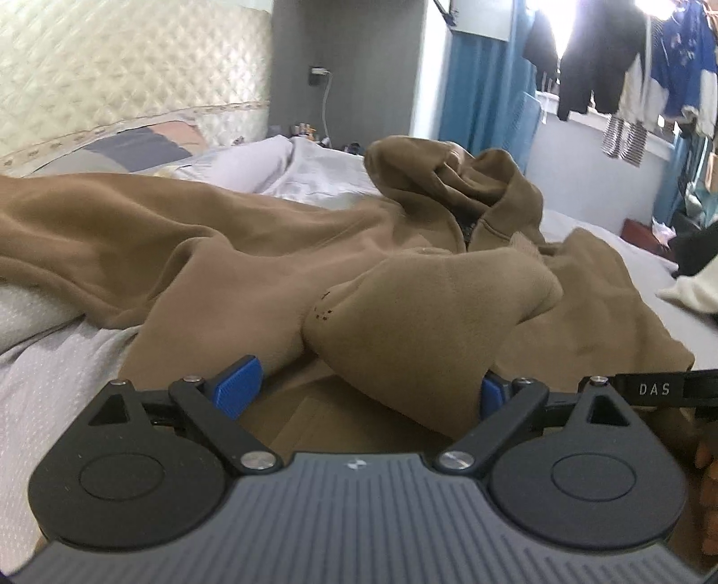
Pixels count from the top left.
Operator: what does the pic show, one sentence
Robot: A gripper is at a brown hooded garment lying on a bed, in a bedroom with clothes hanging in the background.
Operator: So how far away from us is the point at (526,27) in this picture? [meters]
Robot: 1.432
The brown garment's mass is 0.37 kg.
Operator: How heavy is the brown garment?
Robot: The brown garment has a mass of 0.37 kg.
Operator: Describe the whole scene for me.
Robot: A brown hooded garment is spread and bunched up on a bed with light bedding, and a black and grey gripper with blue pads is in front of it. Behind the bed are a quilted cream headboard and a grey wall or cabinet with a cable plugged in. On the right, clothes hang near a window with blue curtains.
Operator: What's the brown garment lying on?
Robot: The bed.
